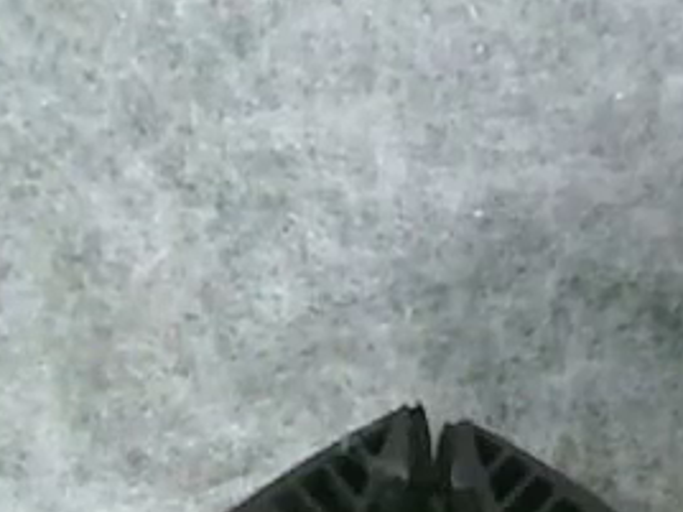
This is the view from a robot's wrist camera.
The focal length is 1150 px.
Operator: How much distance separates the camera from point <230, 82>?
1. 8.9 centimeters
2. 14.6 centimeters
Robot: 2.
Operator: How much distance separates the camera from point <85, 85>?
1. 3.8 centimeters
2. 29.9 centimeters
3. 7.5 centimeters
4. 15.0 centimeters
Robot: 4.
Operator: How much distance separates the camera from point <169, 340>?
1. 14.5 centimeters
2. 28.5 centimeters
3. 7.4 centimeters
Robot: 1.
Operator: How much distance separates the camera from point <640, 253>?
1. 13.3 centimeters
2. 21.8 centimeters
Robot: 1.
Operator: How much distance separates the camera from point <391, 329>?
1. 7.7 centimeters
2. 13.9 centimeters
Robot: 2.
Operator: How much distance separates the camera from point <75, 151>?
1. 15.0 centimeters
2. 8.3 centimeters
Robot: 1.
